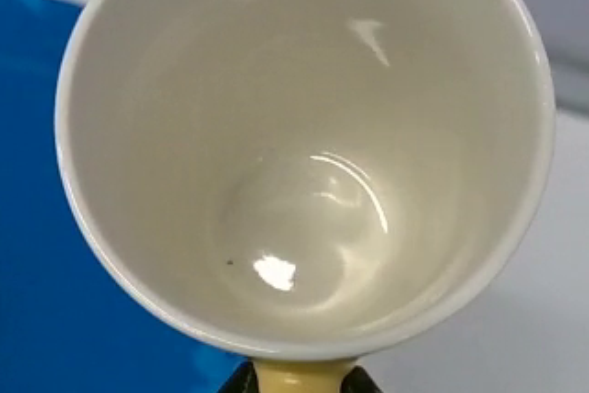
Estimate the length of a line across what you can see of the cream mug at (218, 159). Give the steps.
Real size: about 7.4 cm
Opposite edges: (61, 68), (463, 303)
Apparent size = sqrt((463 - 61)^2 + (303 - 68)^2) = 466 px
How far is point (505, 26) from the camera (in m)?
0.120
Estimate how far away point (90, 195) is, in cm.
11.5
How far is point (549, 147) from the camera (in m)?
0.112
